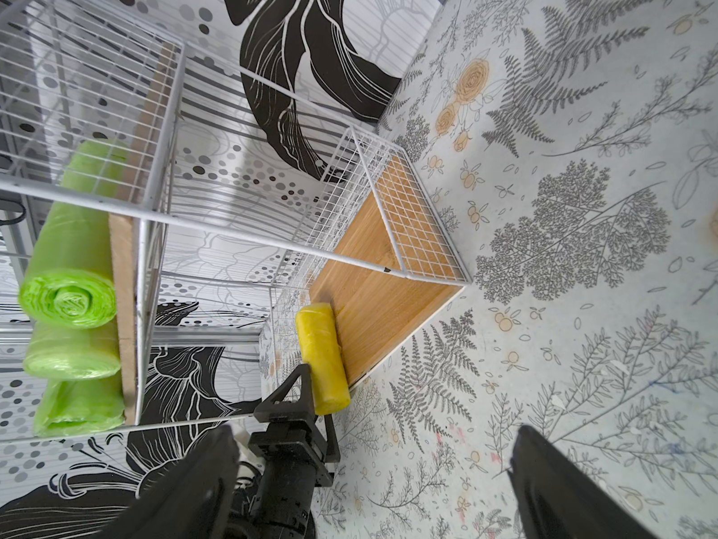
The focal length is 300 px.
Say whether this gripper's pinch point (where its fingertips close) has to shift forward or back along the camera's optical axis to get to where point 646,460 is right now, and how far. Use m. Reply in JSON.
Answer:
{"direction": "forward", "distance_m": 0.065}

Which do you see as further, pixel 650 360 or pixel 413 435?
pixel 413 435

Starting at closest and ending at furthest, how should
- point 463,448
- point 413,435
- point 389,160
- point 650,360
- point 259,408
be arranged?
1. point 650,360
2. point 463,448
3. point 413,435
4. point 259,408
5. point 389,160

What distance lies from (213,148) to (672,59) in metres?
0.504

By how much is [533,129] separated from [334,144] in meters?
0.325

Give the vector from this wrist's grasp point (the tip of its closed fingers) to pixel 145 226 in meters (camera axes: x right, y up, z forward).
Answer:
(-0.108, 0.070, 0.055)

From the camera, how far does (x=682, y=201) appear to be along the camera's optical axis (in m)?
0.159

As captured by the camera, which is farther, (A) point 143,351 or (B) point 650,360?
(A) point 143,351

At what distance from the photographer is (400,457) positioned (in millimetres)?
323

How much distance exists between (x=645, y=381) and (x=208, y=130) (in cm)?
53.1

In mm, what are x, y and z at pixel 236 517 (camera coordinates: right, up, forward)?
(-105, -199, 265)

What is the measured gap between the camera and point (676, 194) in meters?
0.161

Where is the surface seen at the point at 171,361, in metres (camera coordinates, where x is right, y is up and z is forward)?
(-0.452, -0.208, 0.754)

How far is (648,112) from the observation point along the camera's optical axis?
176 millimetres

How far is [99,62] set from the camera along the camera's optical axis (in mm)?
362

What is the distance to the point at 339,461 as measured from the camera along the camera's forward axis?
0.391m

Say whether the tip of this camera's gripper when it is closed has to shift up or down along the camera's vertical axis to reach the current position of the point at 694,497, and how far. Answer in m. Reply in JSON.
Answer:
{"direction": "down", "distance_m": 0.057}

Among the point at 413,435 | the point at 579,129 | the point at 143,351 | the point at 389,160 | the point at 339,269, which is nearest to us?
the point at 579,129

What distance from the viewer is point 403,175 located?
1.149 ft

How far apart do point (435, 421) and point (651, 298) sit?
198 mm

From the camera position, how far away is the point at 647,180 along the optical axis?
0.173 metres

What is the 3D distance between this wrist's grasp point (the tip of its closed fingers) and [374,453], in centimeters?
31.0

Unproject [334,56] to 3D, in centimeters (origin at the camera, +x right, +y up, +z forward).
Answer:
(-3.2, 26.1, 40.0)

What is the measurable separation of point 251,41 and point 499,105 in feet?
0.998

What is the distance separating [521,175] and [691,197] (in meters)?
0.105

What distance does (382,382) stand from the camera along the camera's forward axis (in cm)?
36.4

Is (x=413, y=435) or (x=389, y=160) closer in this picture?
(x=413, y=435)
